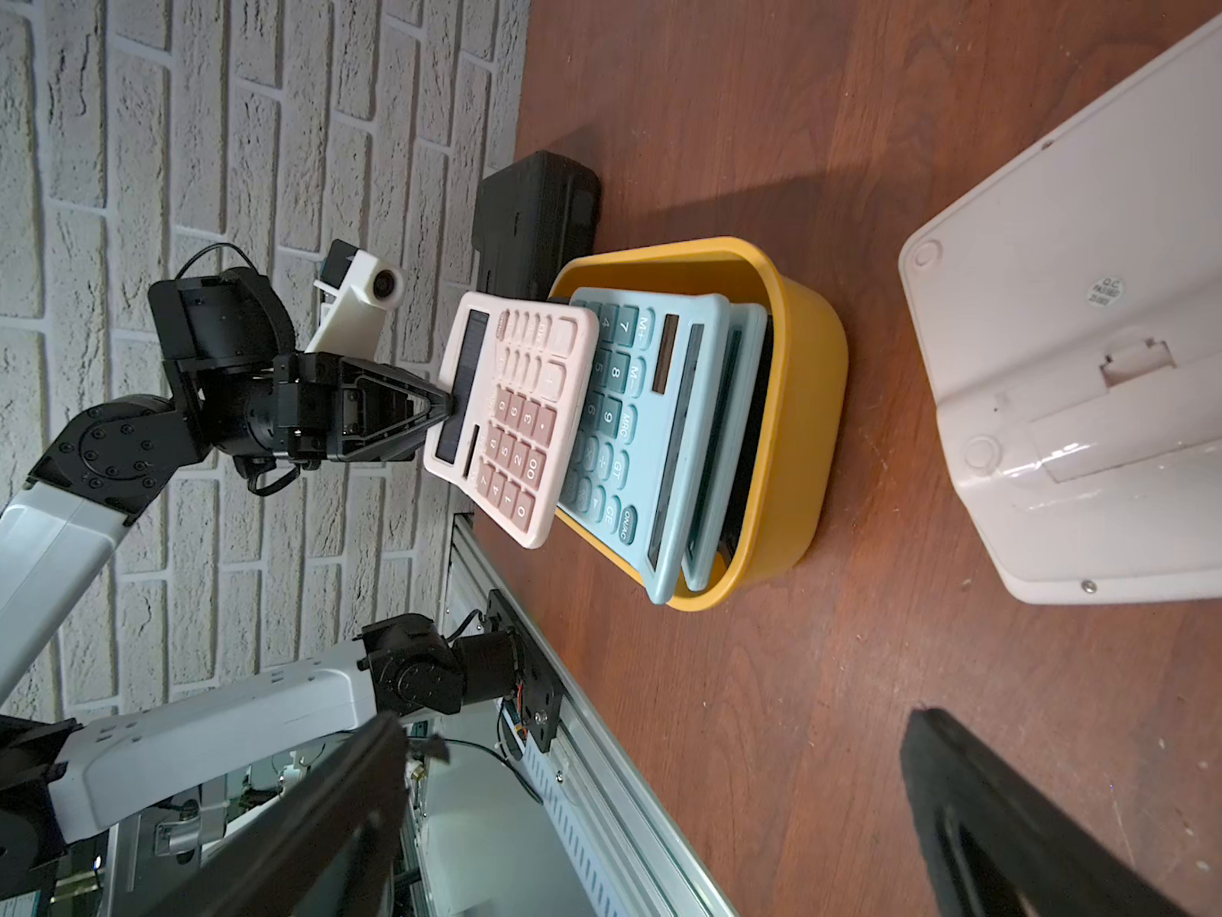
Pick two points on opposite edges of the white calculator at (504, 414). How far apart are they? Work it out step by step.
Actual size ≈ 11.5 cm
Edge pixels: (484, 510), (529, 301)
Size in pixels = √((529 − 484)² + (510 − 301)²) = 214 px
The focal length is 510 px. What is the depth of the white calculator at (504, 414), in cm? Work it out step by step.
Depth = focal length × actual size ÷ size in pixels = 510 × 11.5 ÷ 214 = 27.4 cm
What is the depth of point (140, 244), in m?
0.55
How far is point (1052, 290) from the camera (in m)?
0.18
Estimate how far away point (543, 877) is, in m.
0.50
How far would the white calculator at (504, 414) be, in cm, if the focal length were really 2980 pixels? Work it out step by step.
Depth = focal length × actual size ÷ size in pixels = 2980 × 11.5 ÷ 214 = 160.1 cm
